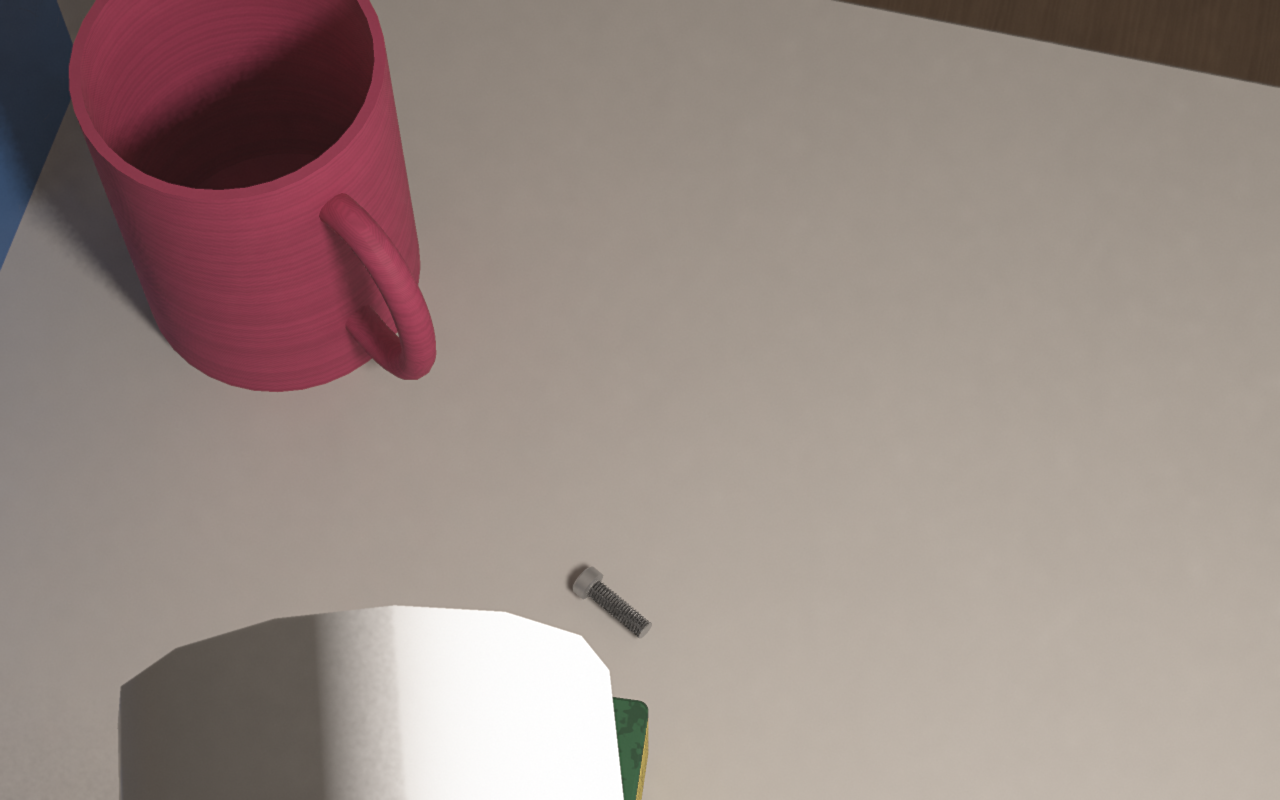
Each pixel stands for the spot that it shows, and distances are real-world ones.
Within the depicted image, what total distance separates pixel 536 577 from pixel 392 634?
41.2cm

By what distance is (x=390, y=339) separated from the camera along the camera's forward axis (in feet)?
2.367

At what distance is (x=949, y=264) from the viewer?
76.9 centimetres

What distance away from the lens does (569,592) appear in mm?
722

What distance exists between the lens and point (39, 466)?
0.740 meters

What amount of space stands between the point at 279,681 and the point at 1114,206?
51.5cm

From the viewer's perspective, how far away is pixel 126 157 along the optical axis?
721 mm

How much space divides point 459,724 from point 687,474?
429 mm

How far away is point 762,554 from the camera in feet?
2.385

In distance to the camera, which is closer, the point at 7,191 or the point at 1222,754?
the point at 1222,754

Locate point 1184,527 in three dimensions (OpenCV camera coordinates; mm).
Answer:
(160, 38, 730)

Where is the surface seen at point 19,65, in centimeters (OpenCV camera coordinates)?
(-18.7, -10.1, 74.7)

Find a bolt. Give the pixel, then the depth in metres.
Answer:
[610, 601], 0.713 metres

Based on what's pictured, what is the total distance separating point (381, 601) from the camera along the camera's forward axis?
72.1cm

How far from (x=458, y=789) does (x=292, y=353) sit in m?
0.434

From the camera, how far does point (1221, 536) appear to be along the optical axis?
2.392ft

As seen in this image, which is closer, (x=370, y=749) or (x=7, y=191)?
(x=370, y=749)

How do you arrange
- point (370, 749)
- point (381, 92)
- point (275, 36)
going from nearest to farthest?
1. point (370, 749)
2. point (381, 92)
3. point (275, 36)
